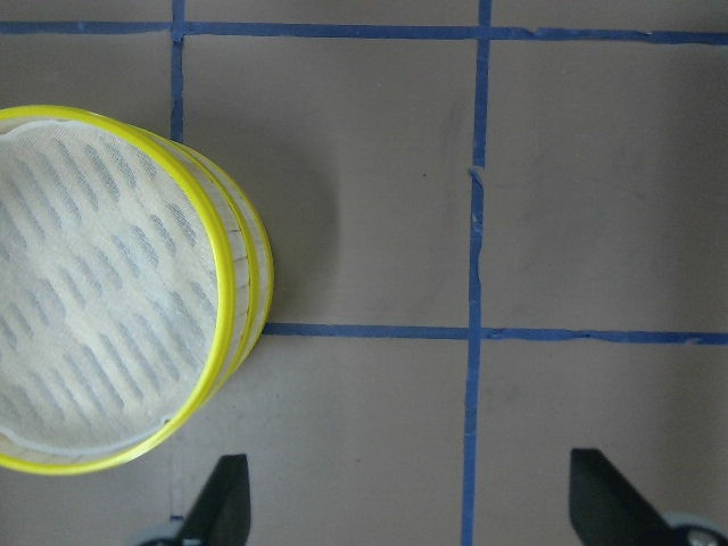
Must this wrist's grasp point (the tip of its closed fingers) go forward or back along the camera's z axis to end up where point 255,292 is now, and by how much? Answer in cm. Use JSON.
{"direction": "forward", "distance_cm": 19.8}

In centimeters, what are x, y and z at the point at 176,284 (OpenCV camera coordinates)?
(-12.6, 1.0, 34.1)

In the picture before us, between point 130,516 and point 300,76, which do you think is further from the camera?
point 130,516

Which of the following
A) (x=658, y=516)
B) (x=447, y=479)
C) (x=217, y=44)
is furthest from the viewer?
(x=447, y=479)

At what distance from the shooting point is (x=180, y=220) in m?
0.337

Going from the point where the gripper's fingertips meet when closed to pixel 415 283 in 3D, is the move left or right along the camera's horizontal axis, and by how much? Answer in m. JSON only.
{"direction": "right", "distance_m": 0.026}

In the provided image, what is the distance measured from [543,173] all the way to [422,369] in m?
0.185

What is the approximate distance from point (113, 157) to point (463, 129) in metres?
0.254

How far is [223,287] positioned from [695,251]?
36.8 cm

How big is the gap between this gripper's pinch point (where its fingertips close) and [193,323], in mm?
222

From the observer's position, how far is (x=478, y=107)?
1.363ft

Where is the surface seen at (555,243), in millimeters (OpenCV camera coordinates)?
(149, -20, 424)

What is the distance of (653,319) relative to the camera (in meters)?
0.428

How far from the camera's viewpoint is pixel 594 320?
42.8 cm

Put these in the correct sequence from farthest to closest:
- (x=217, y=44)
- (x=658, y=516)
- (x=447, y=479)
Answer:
(x=447, y=479) → (x=217, y=44) → (x=658, y=516)

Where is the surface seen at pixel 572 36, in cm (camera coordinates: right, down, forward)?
(15.8, -18.2, 41.0)

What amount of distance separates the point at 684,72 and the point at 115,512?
59.0 centimetres

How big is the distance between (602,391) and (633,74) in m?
0.256

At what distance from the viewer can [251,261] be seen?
13.80 inches

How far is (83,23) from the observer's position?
412 millimetres

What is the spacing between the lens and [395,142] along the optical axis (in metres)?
0.418

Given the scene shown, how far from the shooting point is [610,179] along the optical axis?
0.419m

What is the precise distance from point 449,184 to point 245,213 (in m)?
0.162

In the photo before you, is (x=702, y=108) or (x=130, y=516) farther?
(x=130, y=516)

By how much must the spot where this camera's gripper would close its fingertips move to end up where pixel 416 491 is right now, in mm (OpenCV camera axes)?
(28, 127, 282)

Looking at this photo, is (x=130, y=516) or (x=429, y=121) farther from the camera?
(x=130, y=516)

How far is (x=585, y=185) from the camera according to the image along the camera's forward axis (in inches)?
16.53
